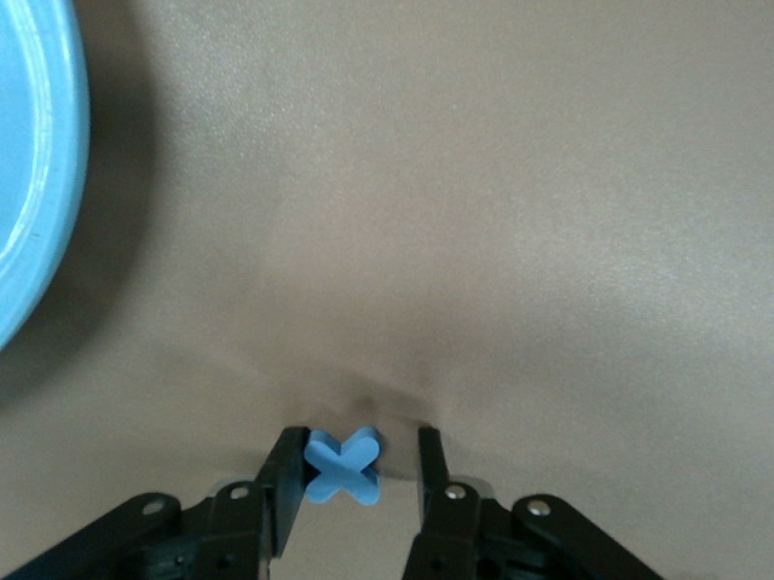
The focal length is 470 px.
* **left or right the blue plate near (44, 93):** left
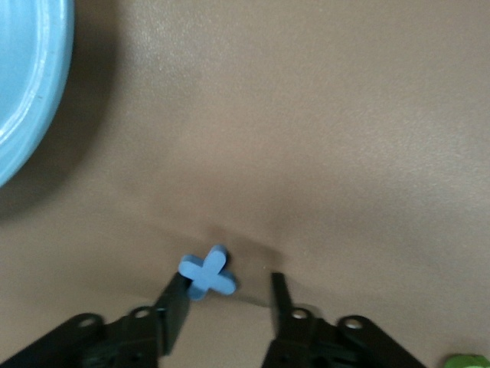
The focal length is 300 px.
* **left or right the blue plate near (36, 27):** left
